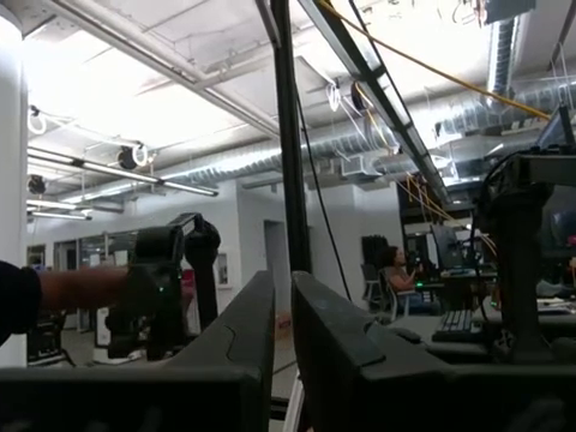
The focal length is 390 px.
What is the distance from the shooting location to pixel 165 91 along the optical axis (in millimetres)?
3849

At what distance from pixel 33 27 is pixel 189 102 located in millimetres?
1580

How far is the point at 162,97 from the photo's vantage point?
3.940 metres

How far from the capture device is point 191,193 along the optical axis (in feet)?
18.773

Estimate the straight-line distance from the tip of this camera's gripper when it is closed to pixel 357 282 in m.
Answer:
5.346

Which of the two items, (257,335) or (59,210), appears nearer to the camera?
(257,335)

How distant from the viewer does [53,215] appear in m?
5.435

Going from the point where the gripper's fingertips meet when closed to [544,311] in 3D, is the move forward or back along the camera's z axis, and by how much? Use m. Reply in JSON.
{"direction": "forward", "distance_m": 0.970}

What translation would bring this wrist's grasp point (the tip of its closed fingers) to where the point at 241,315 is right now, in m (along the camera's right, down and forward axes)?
(-0.009, 0.000, -0.033)

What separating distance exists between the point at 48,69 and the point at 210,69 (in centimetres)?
143.3

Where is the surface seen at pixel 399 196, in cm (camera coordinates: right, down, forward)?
(151.4, -27.1, 557.9)

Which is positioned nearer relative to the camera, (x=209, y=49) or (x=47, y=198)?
(x=209, y=49)

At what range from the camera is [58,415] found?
35 millimetres

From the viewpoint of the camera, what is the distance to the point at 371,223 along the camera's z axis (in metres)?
5.496

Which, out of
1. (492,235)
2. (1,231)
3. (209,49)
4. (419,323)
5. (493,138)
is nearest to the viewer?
(492,235)

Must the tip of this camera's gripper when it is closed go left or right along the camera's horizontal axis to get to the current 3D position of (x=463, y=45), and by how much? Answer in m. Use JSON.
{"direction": "right", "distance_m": 1.521}

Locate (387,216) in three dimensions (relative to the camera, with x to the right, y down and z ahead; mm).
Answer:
(1342, 10, 5537)

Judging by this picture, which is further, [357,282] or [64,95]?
[357,282]

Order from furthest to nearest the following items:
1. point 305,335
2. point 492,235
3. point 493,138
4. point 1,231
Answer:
point 493,138, point 1,231, point 492,235, point 305,335

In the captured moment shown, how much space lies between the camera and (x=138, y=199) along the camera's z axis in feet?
18.472

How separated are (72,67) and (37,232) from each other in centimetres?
314.3

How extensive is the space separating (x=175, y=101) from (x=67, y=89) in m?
1.047

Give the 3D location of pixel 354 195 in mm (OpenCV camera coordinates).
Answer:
(911, -291, 5582)

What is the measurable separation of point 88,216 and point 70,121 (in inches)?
72.28

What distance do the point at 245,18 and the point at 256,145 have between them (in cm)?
218.2

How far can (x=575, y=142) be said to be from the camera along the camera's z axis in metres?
1.005

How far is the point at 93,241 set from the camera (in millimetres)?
5421
